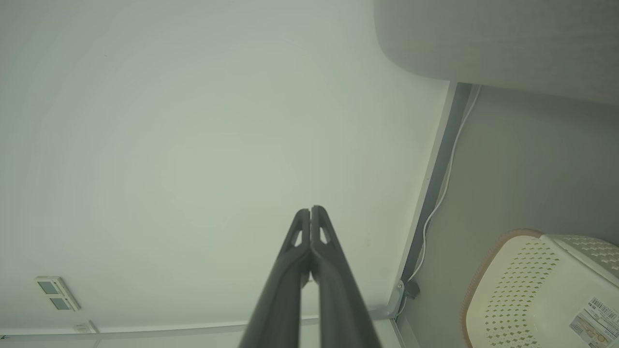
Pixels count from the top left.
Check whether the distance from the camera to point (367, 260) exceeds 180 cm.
no
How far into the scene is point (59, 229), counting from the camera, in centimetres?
66.4 cm.
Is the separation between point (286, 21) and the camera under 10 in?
no
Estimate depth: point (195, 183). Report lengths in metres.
The camera is 0.664 m from point (195, 183).
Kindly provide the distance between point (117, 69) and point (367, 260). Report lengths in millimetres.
They're about 922 mm apart.
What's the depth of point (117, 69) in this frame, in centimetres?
Its depth is about 50.7 cm.
